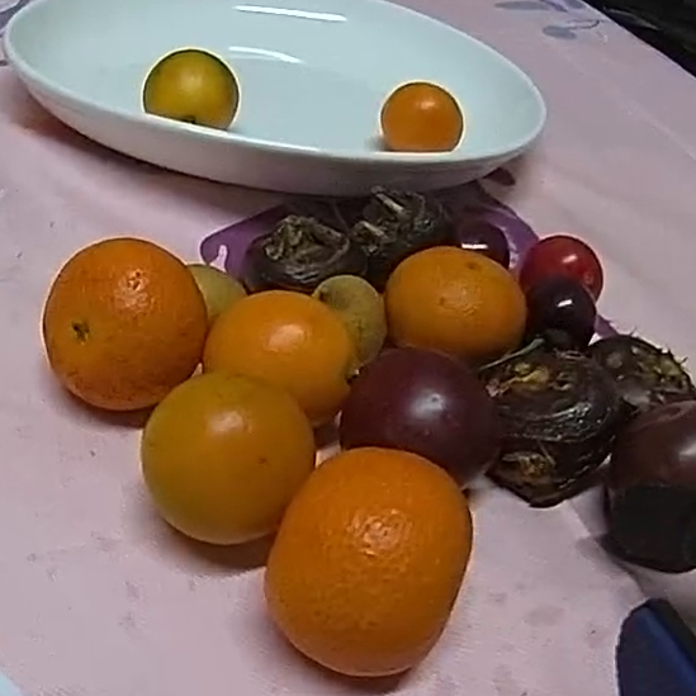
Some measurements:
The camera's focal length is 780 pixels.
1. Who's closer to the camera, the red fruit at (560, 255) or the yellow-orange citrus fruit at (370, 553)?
the yellow-orange citrus fruit
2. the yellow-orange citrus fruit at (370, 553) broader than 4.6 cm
no
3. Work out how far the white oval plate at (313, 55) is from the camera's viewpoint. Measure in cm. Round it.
41 cm
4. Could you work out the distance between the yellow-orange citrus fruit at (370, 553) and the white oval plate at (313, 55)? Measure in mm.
350 mm
